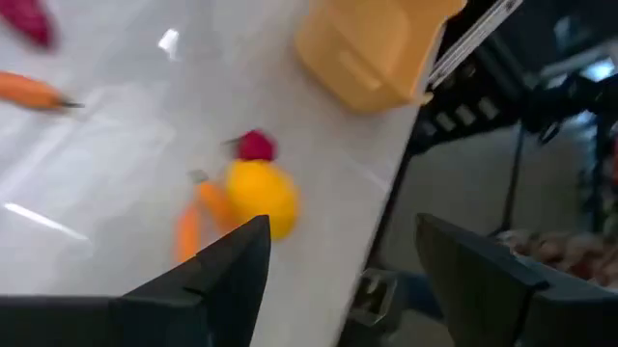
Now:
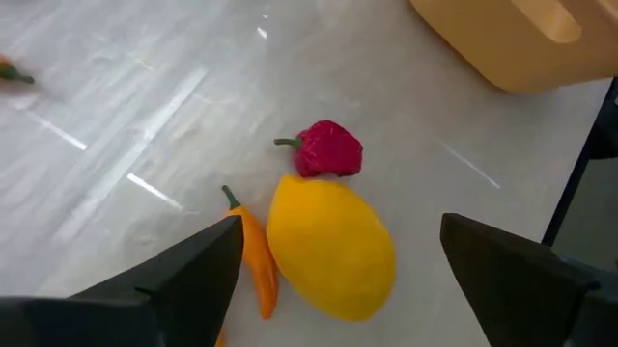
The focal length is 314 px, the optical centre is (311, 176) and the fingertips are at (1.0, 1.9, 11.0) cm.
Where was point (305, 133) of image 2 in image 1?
[243, 137]
